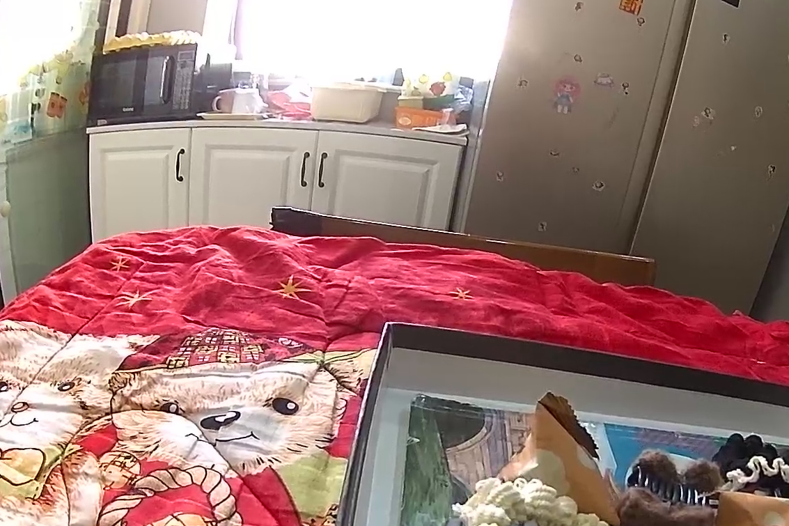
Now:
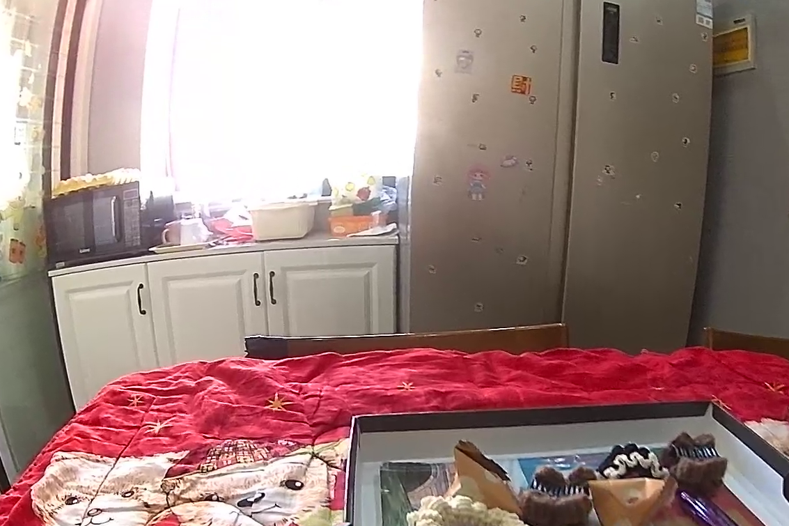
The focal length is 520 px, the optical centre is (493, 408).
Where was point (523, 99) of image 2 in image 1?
[630, 19]
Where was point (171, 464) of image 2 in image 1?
[132, 351]
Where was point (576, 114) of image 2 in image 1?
[684, 47]
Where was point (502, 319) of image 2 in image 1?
[565, 244]
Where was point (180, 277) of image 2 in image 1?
[224, 147]
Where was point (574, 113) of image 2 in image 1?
[682, 45]
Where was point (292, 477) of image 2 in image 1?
[285, 395]
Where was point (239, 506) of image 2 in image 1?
[202, 426]
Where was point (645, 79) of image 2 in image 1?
[762, 31]
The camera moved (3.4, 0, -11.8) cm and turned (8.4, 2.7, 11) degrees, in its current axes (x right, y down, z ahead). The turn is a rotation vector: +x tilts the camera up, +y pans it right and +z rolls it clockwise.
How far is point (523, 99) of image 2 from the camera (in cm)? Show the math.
Same point in image 1: (630, 19)
Lens distortion: too large to triangulate
Depth by eye ~ 123.2 cm
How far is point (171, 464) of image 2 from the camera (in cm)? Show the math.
Same point in image 1: (132, 351)
Lens distortion: too large to triangulate
Depth by eye ~ 36.6 cm
